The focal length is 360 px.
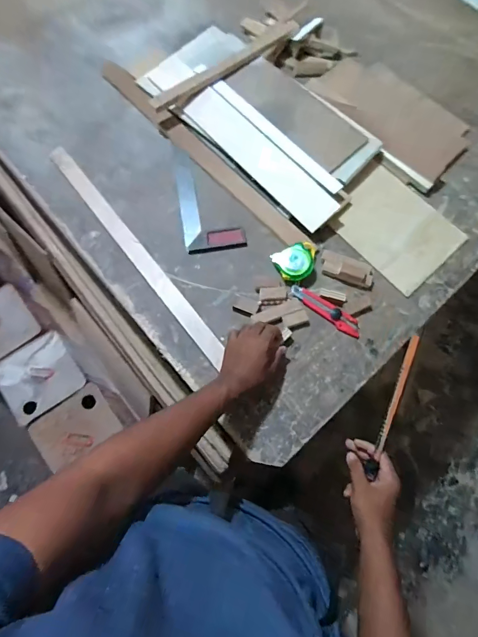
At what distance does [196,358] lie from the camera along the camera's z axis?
26.87 inches

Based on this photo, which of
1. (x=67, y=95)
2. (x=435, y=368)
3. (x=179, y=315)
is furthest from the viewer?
(x=435, y=368)

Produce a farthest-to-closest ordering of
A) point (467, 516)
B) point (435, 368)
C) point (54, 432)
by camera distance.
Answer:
point (435, 368), point (467, 516), point (54, 432)

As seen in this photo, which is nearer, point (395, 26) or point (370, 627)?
point (370, 627)

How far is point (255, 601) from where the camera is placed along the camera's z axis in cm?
29.5

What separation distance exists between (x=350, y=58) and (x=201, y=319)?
811 millimetres

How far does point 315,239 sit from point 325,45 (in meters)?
0.562

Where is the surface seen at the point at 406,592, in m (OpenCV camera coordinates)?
(0.623, 1.016, 1.344)

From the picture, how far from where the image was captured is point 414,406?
151.3 cm

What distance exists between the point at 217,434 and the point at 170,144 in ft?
2.157

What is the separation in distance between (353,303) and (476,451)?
3.926 feet

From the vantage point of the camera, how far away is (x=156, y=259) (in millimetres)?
732

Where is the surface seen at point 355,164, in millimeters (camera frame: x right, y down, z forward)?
(256, -338, 768)

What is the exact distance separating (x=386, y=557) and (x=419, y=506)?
44.93 inches

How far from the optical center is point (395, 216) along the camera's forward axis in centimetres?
77.1

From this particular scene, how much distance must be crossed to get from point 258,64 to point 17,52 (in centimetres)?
63.0

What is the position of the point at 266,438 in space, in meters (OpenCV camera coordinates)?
(0.049, 0.211, 0.639)

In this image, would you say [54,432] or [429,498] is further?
[429,498]

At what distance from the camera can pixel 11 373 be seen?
1.285m

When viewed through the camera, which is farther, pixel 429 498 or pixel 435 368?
pixel 435 368

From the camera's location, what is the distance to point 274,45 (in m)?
0.893

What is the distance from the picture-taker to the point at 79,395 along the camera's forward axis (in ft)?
4.090

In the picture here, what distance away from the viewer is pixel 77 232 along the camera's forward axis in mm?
764
